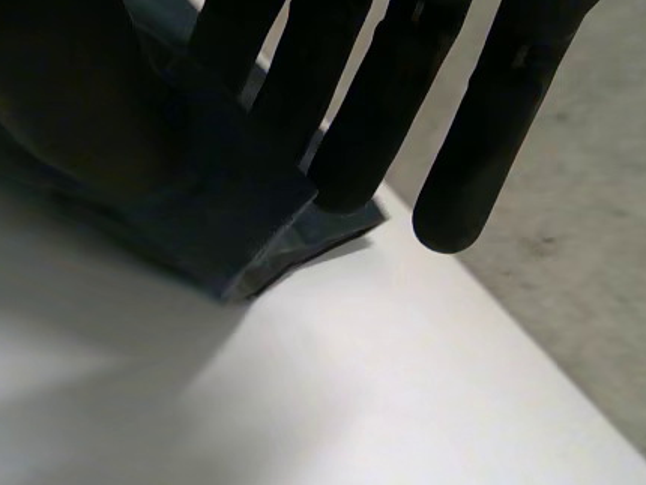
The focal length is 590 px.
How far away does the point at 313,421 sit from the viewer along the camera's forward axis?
268mm

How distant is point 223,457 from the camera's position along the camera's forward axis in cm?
21.6

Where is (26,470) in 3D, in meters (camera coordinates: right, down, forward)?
(-0.085, 0.065, 0.162)

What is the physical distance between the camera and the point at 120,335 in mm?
225

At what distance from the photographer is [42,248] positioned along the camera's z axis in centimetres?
22.6

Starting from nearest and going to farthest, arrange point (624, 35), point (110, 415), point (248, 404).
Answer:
point (110, 415)
point (248, 404)
point (624, 35)

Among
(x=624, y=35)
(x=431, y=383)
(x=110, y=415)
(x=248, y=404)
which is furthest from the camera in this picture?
(x=624, y=35)

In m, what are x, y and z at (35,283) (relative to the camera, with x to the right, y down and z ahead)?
(-0.108, 0.015, 0.212)

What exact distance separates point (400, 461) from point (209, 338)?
0.11m

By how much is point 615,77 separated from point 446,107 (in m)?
0.15

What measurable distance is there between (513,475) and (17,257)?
298mm

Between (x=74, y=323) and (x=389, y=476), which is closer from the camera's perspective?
(x=74, y=323)

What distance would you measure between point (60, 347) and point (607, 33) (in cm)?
54.9

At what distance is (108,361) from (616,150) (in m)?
0.51

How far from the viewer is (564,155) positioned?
22.88 inches

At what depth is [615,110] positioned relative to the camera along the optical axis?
0.56 m

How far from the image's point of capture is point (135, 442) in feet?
0.64

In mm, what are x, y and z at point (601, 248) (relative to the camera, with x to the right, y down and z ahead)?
(255, 5, 570)

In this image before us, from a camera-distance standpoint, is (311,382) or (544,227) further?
(544,227)

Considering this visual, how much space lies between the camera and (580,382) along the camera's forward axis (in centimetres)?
58.4

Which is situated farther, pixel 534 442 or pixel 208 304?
pixel 534 442

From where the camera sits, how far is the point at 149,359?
0.23 m

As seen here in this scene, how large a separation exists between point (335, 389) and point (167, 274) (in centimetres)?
10.2
